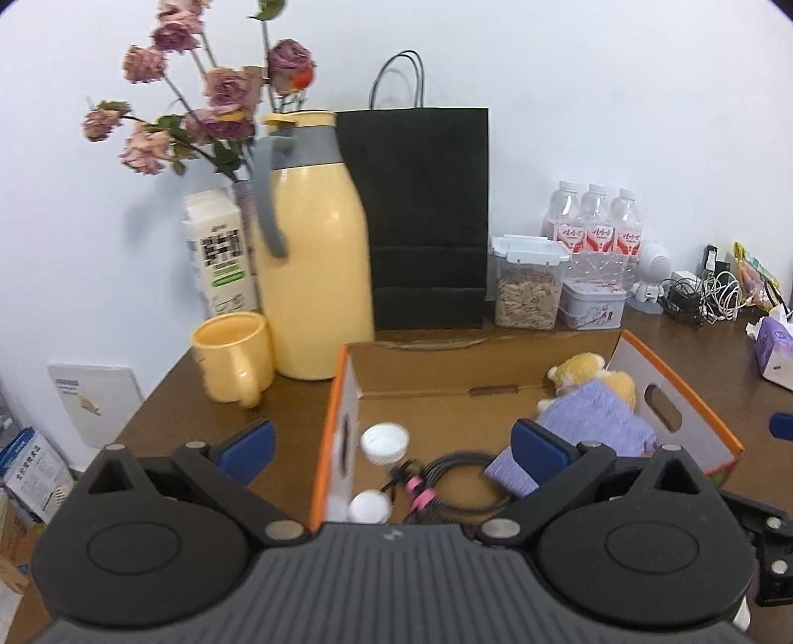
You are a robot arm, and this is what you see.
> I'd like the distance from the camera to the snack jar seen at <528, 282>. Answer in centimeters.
51.7 cm
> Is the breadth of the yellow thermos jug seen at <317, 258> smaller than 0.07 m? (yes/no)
no
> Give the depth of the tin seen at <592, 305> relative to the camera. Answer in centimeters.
52.5 cm
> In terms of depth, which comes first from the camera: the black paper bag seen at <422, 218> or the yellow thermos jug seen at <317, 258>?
the yellow thermos jug
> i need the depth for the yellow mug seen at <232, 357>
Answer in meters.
0.366 m
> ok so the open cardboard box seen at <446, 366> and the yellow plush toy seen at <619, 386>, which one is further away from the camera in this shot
the open cardboard box
